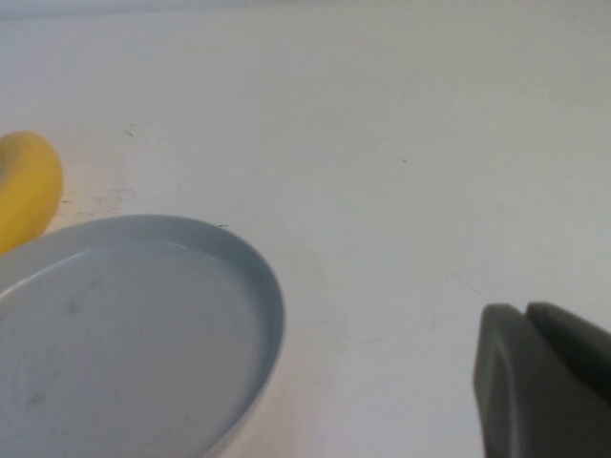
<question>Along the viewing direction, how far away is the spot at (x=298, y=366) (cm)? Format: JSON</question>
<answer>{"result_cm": 27.4}</answer>
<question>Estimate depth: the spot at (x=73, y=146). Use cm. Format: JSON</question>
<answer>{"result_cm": 42.2}</answer>
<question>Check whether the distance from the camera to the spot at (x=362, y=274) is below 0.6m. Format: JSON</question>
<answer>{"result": true}</answer>
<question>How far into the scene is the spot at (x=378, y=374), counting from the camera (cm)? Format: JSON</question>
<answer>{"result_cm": 27.1}</answer>
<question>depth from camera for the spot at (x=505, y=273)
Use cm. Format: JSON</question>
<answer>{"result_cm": 32.4}</answer>
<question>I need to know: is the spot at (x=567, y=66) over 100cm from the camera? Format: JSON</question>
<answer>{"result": false}</answer>
